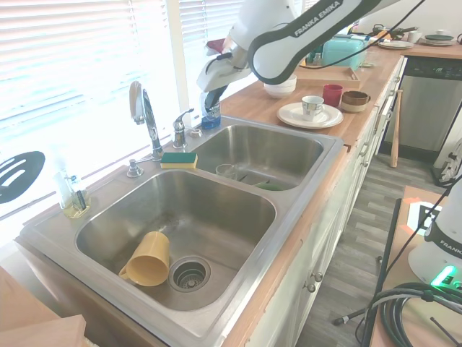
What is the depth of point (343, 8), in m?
0.47
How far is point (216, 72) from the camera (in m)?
0.65
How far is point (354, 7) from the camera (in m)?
0.47
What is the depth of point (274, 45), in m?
0.53
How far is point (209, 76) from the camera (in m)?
0.66
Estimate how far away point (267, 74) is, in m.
0.56
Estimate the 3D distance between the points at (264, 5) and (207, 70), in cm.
17.6
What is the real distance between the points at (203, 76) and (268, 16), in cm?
19.1
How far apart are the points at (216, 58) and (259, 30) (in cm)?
10.8
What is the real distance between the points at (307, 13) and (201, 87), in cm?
28.9
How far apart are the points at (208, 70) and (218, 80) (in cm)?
4.8
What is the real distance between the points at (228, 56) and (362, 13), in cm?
29.5
